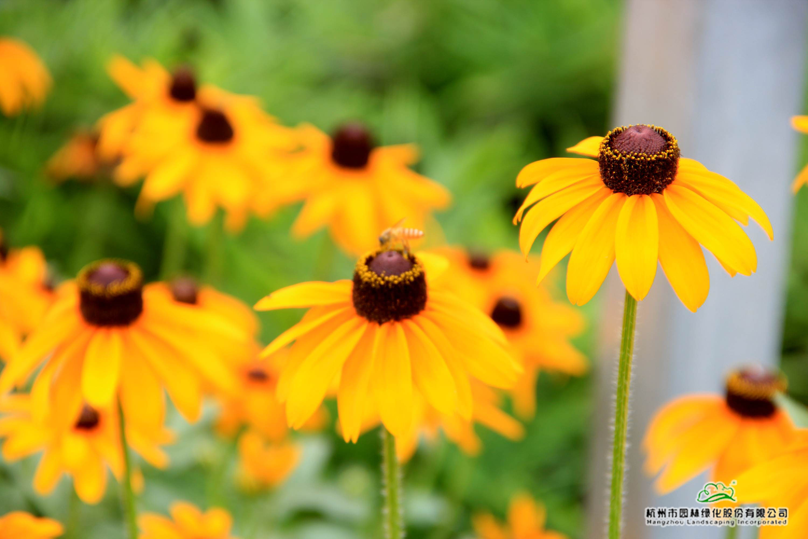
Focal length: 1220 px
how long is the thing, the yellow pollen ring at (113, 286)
21 mm, roughly.
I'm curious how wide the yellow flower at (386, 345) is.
Looks like 64 mm.
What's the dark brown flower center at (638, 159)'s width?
Looks like 20 mm.
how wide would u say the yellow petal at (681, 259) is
It measures about 10 mm.
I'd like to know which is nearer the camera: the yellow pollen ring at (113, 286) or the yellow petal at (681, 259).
The yellow petal is in front.
